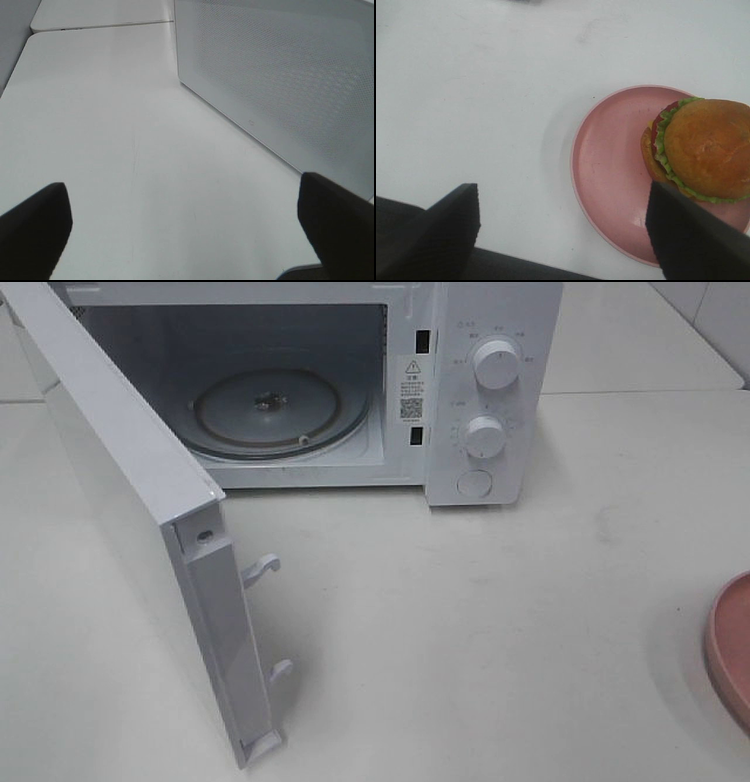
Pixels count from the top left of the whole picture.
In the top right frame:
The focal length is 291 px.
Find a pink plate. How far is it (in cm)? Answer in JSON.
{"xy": [610, 181], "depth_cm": 33.8}
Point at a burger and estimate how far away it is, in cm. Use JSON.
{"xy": [700, 152], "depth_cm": 26.0}
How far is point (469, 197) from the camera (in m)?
0.107
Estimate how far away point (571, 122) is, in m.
0.373
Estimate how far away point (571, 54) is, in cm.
41.7
